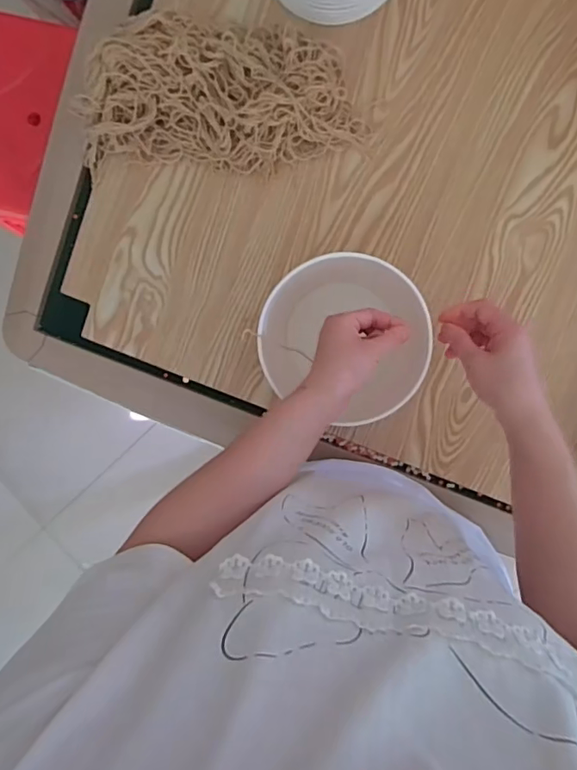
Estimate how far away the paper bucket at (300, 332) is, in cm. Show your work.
Endpoints: (256, 339), (432, 339)
Physical size ≈ 18.9 cm
Size in the image = 432 - 256 = 176 px
Focal length ≈ 530 px
Distance = focal length · physical size / size in the image = 530 · 18.9 / 176 = 56.9 cm
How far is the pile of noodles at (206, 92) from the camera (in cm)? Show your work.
Endpoints: (85, 119), (364, 123)
Physical size ≈ 30.7 cm
Size in the image = √((364 - 85)² + (123 - 119)²) = 279 px
Distance = focal length · physical size / size in the image = 530 · 30.7 / 279 = 58.3 cm
